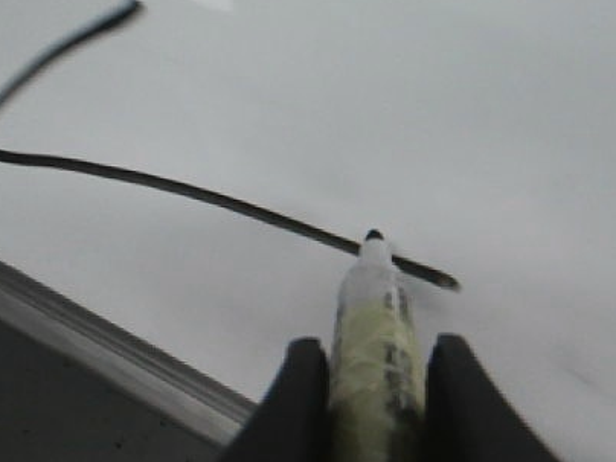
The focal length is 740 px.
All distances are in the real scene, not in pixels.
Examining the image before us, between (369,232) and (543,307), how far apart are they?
5.1cm

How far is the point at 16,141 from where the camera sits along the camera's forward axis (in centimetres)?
24.8

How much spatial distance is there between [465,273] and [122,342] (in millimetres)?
118

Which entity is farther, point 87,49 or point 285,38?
point 87,49

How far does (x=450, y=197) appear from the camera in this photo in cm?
19.5

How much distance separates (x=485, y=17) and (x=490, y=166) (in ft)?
0.123

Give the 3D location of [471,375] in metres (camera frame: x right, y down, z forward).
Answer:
(0.022, 0.019, 0.100)

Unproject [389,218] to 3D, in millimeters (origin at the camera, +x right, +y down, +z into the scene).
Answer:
(22, -3, 204)

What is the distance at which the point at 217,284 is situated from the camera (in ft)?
0.771

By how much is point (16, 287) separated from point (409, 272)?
0.137 m

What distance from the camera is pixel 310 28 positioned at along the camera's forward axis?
196mm

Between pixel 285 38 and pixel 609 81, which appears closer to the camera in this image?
pixel 609 81

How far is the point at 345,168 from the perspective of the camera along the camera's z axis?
20.5cm

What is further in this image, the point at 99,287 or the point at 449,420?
the point at 99,287

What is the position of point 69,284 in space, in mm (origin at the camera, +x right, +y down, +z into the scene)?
(-78, 17, 258)

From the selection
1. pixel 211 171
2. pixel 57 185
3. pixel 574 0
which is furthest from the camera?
pixel 57 185

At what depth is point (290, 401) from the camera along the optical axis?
9.4 cm

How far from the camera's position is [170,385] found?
24.9cm

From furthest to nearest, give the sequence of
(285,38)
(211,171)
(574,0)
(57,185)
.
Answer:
(57,185) → (211,171) → (285,38) → (574,0)

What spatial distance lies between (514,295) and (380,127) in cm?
5.8

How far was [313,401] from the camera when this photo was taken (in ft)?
0.308

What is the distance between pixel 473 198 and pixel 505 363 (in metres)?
0.048

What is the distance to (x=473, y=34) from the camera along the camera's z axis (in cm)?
18.0
